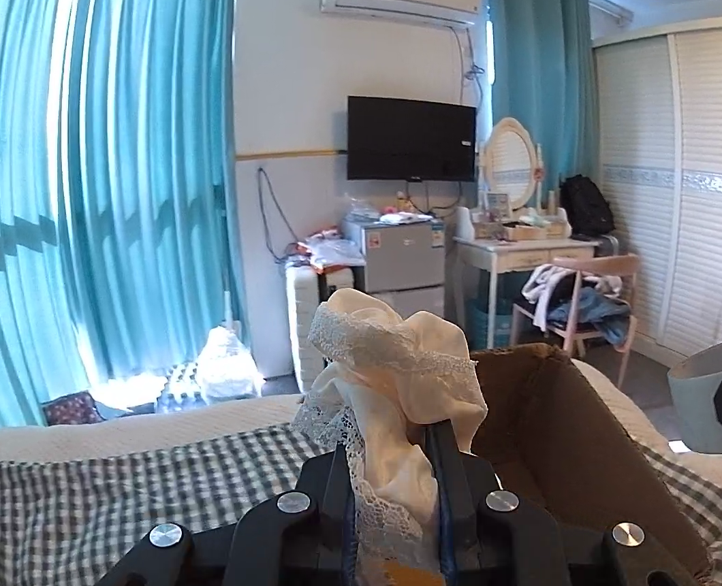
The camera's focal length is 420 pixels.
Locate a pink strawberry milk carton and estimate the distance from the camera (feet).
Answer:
can't see any pink strawberry milk carton
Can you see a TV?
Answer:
yes
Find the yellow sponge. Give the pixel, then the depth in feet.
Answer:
no yellow sponge in view
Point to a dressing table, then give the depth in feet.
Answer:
519,252, 6.4 feet
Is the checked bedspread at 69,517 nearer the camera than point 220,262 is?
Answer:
yes
